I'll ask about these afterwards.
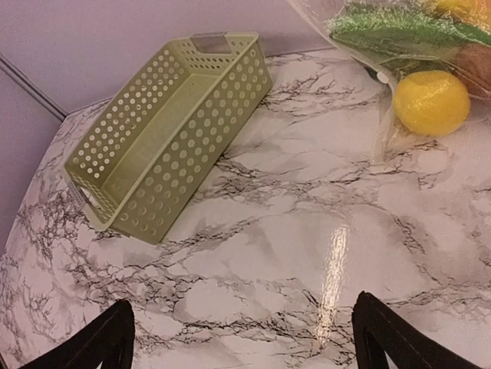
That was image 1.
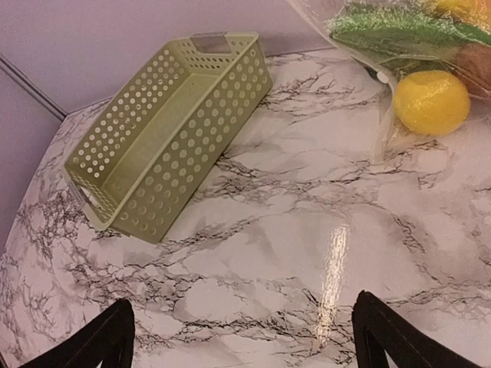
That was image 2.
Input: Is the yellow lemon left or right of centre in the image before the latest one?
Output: Right
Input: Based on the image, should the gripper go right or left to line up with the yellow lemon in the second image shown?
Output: Right
